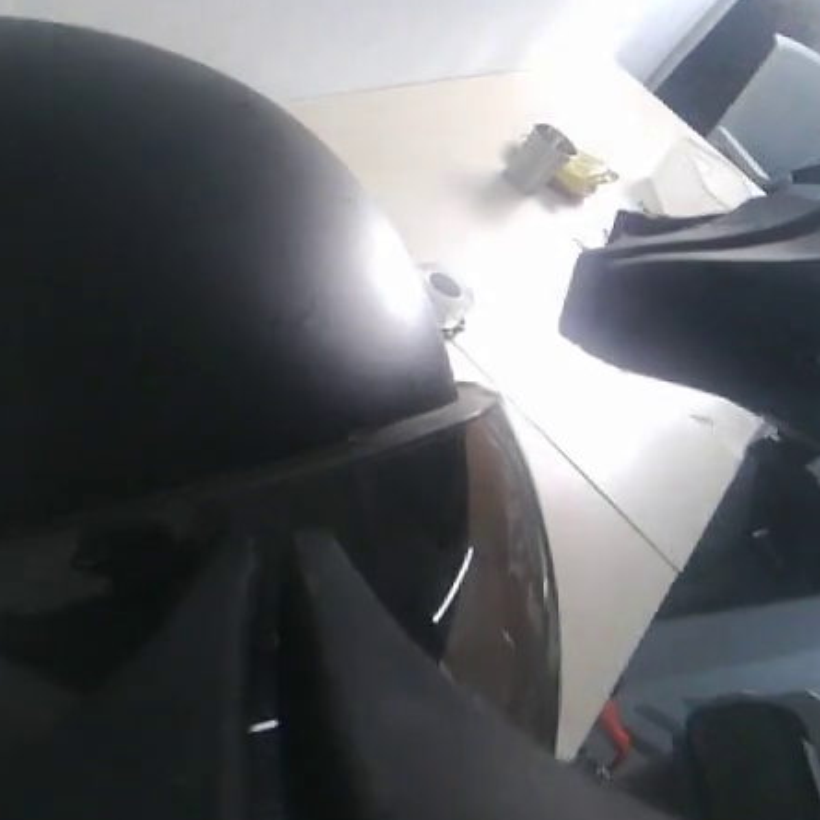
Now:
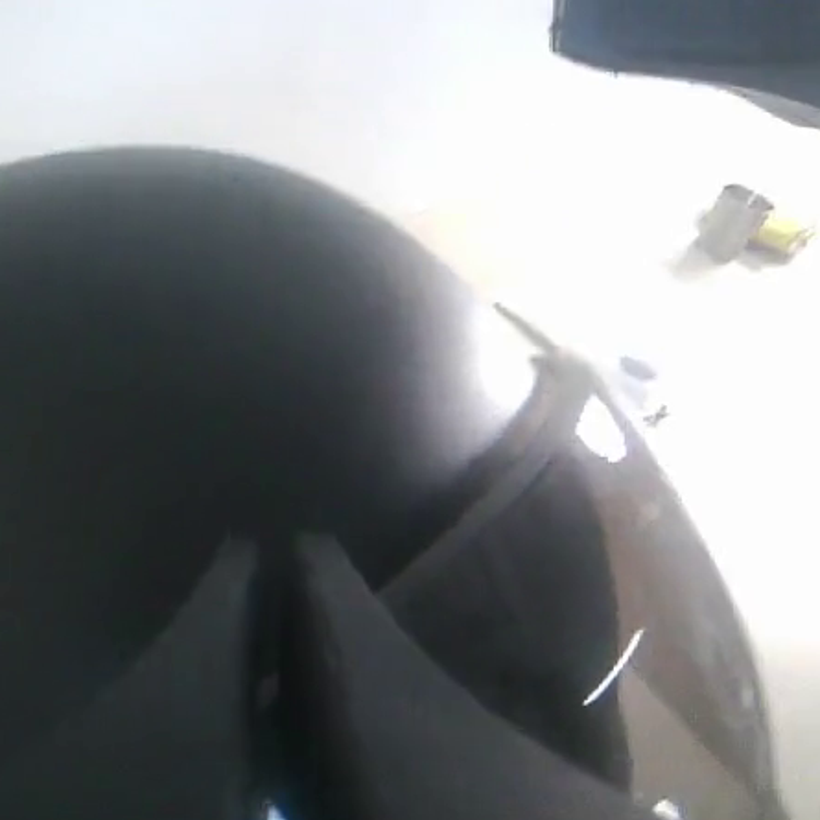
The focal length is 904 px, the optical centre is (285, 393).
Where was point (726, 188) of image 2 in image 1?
[538, 127]
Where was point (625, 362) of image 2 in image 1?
[436, 278]
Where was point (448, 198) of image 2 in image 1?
[290, 91]
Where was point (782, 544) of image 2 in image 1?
[542, 456]
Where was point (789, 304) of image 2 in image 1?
[574, 243]
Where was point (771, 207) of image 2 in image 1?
[574, 152]
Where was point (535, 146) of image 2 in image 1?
[377, 53]
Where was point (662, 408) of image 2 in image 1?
[461, 321]
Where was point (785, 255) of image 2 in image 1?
[577, 197]
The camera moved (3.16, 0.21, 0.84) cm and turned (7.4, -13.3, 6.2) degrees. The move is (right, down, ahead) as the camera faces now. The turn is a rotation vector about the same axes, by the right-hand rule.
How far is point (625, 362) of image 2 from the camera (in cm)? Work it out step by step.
Same point in image 1: (436, 278)
Lens distortion: small
Without the rotation = (436, 278) rotated by (-7.4, 13.3, -6.2) degrees = (654, 364)
Disparity in x = 654 - 625 = 29 px
Pixels from centre = 654 - 285 = 369 px
Depth = (focal length × move right - pixels from centre × move ahead) / disparity = (904 × 3.16 - 369 × 0.84) / 29 = (2856.64 - 309.96) / 29 = 2546.68 / 29 = 87.8 cm
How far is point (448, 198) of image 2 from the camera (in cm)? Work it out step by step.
Same point in image 1: (290, 91)
Lens distortion: small
Without the rotation = (290, 91) rotated by (-7.4, 13.3, -6.2) degrees = (473, 201)
Disparity in x = 473 - 448 = 25 px
Pixels from centre = 473 - 285 = 188 px
Depth = (focal length × move right - pixels from centre × move ahead) / disparity = (904 × 3.16 - 188 × 0.84) / 25 = (2856.64 - 157.92) / 25 = 2698.72 / 25 = 107.9 cm
